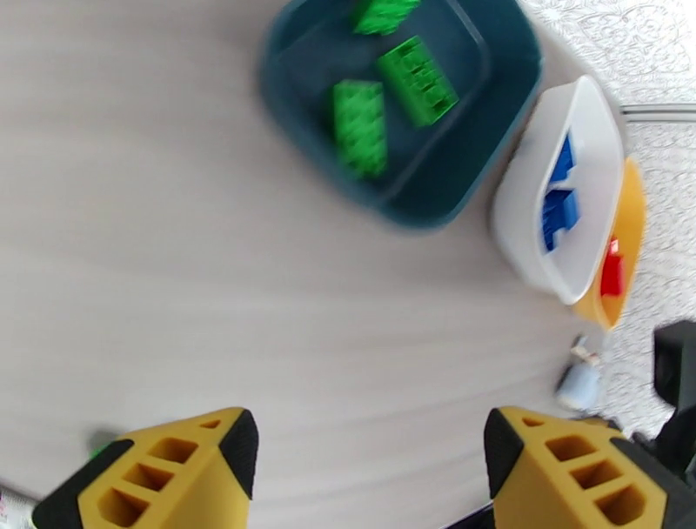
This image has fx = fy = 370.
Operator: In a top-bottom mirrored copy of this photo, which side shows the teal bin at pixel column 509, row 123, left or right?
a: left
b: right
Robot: b: right
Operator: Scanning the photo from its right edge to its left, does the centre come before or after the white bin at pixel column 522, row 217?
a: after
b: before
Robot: a: after
